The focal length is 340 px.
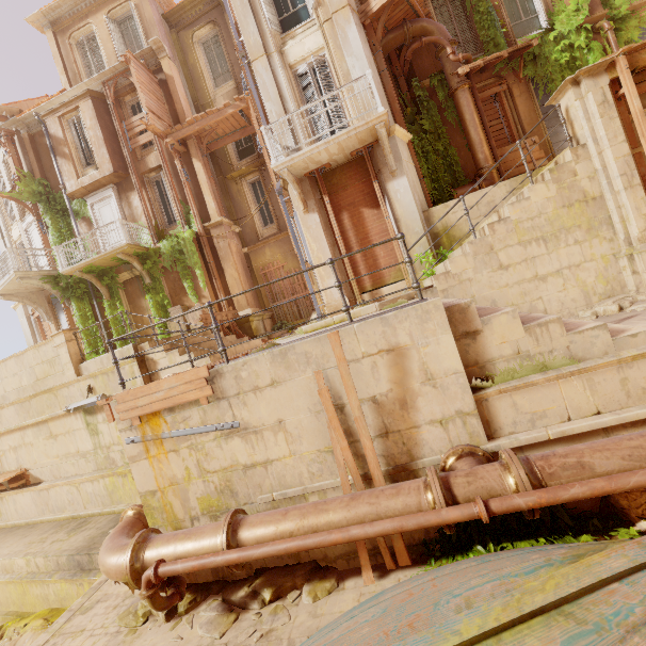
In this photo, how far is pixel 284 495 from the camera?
5.09m

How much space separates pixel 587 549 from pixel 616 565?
0.32m

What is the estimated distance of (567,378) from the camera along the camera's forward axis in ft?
14.4

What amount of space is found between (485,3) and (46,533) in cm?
2188

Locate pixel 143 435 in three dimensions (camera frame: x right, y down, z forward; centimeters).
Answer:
(-287, 179, 547)

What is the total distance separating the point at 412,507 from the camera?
13.3 feet

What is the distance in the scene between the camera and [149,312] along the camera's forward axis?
16310 mm

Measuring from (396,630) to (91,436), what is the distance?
1100cm

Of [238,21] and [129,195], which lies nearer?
[238,21]

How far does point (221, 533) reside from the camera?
453 centimetres

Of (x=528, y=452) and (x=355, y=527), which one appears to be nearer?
(x=355, y=527)

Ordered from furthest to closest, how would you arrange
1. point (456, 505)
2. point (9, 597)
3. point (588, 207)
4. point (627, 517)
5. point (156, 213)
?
1. point (156, 213)
2. point (9, 597)
3. point (588, 207)
4. point (627, 517)
5. point (456, 505)

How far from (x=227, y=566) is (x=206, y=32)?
72.1 feet

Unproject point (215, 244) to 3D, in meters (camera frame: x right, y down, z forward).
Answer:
(-4.77, -3.50, 15.10)

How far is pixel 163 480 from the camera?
5480 millimetres

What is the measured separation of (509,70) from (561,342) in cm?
1167

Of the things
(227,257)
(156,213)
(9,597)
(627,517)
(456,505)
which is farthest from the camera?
(156,213)

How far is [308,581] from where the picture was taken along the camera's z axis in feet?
16.1

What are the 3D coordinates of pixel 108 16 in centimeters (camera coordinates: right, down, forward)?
(-1008, -1439, 1569)

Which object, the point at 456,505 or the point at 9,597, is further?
the point at 9,597

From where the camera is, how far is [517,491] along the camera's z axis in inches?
149

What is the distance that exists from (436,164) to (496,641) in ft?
37.9

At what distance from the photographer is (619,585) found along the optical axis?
256cm
